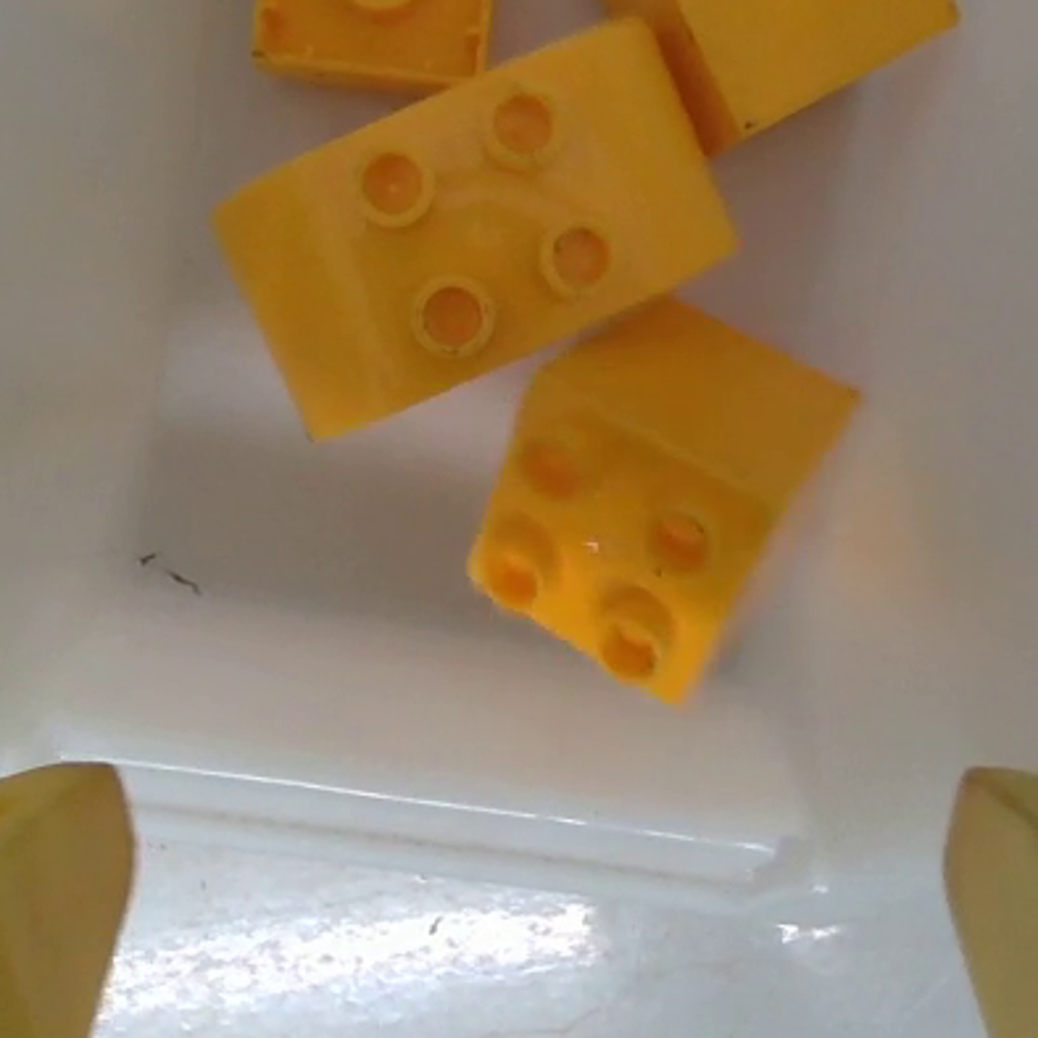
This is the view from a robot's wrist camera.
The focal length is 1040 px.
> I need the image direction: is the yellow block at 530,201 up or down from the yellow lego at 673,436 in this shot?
Up.
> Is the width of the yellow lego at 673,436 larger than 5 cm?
No.
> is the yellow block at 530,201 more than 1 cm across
Yes.
